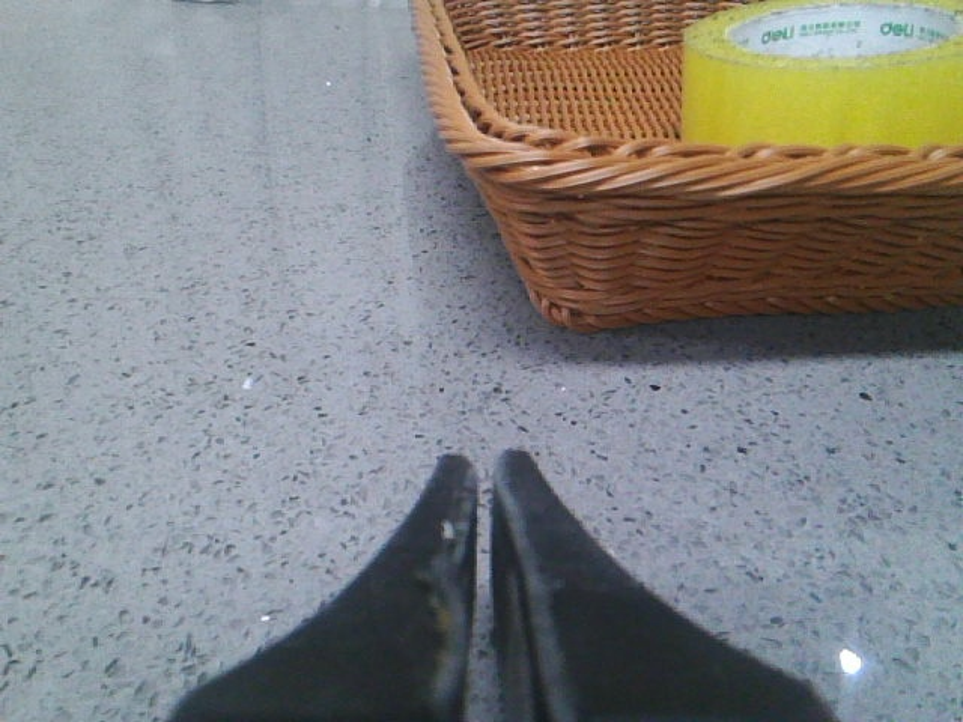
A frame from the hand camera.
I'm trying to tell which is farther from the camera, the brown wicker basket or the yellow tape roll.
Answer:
the brown wicker basket
